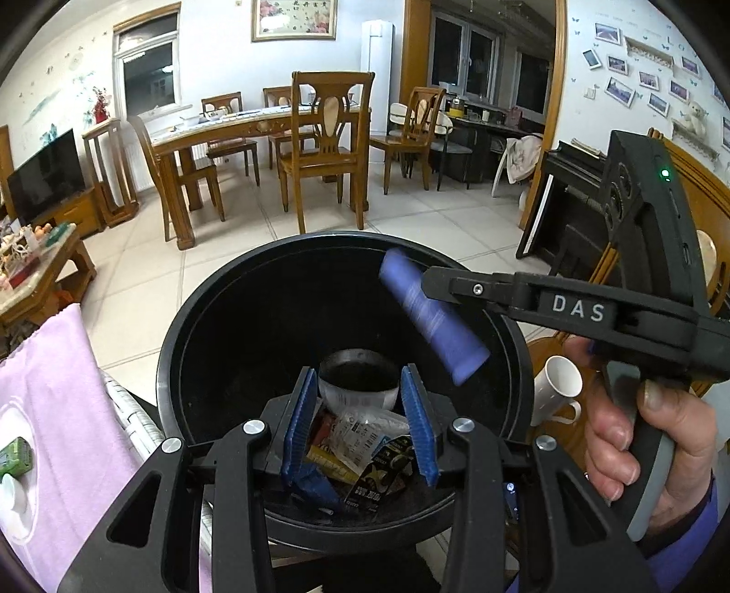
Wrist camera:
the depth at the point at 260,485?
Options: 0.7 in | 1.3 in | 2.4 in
2.4 in
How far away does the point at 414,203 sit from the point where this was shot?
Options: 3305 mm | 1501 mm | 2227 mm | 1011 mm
2227 mm
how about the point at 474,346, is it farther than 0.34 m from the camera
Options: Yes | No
No
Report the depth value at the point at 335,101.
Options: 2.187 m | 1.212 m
1.212 m
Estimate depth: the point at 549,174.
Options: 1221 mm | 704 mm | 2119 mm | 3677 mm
1221 mm
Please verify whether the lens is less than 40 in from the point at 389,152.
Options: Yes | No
No
